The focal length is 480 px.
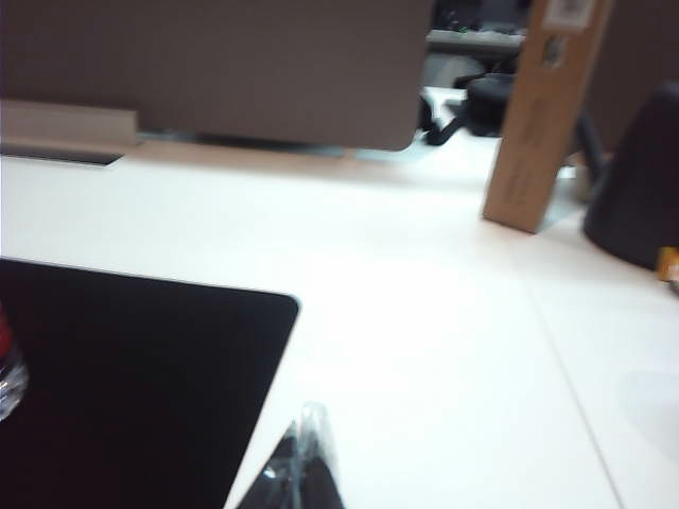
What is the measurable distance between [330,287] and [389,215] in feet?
0.60

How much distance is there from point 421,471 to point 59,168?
608 mm

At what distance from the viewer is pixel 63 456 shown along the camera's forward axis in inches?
10.21

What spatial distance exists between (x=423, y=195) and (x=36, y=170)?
51.0cm

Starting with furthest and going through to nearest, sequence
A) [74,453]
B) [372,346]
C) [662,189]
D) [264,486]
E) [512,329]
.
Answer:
[662,189], [512,329], [372,346], [74,453], [264,486]

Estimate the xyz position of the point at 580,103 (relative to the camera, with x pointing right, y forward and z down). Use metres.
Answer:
(0.243, 0.501, -0.155)

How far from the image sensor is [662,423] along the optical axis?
31.7 cm

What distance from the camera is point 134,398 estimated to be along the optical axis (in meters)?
0.30

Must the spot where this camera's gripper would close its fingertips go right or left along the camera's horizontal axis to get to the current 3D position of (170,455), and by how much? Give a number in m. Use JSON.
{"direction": "left", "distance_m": 0.087}

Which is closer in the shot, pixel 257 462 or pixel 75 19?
pixel 257 462

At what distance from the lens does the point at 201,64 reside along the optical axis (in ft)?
2.31

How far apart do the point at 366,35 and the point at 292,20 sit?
0.10 m

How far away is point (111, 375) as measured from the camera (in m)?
0.31

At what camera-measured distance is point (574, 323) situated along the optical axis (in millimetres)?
411

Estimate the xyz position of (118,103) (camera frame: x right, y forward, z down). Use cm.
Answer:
(-35.1, 74.8, -23.1)

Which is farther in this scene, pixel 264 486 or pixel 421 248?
pixel 421 248

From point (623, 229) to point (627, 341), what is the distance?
17.3cm

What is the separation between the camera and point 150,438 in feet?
0.90

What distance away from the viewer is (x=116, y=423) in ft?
0.92

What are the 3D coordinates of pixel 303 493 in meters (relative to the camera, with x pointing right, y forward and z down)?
(-0.007, 0.078, 0.039)

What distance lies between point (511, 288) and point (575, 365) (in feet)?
0.35

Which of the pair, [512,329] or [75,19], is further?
[75,19]

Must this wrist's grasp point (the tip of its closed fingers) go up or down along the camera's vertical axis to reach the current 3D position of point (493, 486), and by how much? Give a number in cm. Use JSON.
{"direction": "down", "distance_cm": 9.1}

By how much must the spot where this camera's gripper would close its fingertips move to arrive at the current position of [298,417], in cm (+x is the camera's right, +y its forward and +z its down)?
(-2.0, 20.3, 6.4)

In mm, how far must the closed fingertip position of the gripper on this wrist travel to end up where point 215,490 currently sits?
185

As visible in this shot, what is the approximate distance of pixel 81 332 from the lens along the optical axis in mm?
350

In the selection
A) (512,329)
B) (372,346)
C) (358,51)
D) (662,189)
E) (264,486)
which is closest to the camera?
(264,486)
